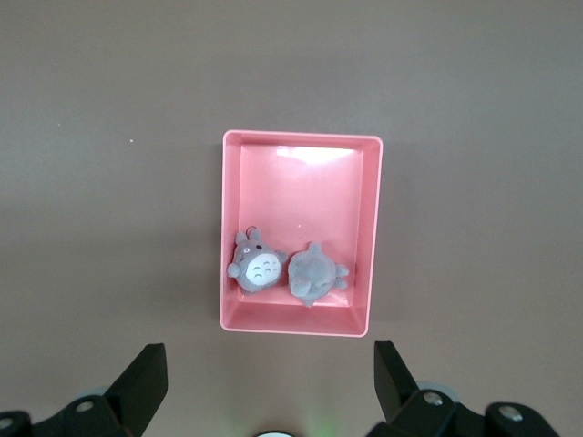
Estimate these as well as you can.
Between the spot at (392, 58) and the pink bin located at (301, 322), the distance is 484 millimetres.
The distance from the camera to the pink bin located at (301, 322) is 609 millimetres.
The estimated distance from the white belly located at (259, 267) to the spot at (336, 332) is 168 millimetres.
Between the spot at (87, 417) and the spot at (354, 45), the distance is 642 millimetres.
Going straight from the spot at (451, 421) to the spot at (516, 69) covers 691 millimetres.
The depth of the white belly located at (259, 267) is 593 millimetres.
The additional distance from the camera to the spot at (336, 332), beyond the spot at (87, 417), is 485 millimetres.
